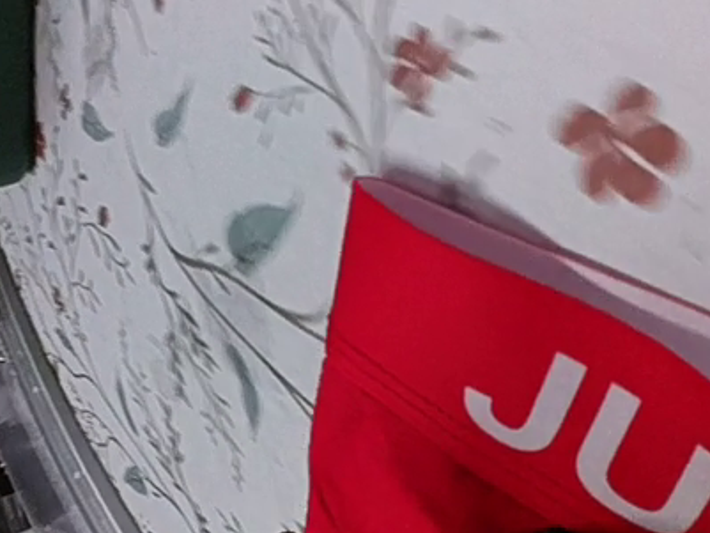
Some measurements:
sensor-to-red cloth at <432, 431> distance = 101 millimeters
extra depth of the spot at <66, 363> over the spot at <401, 496> = 180 millimeters
the spot at <144, 215> vs the spot at <636, 89> nearer camera = The spot at <636, 89>
the spot at <376, 332> z distance from camera = 106 millimeters
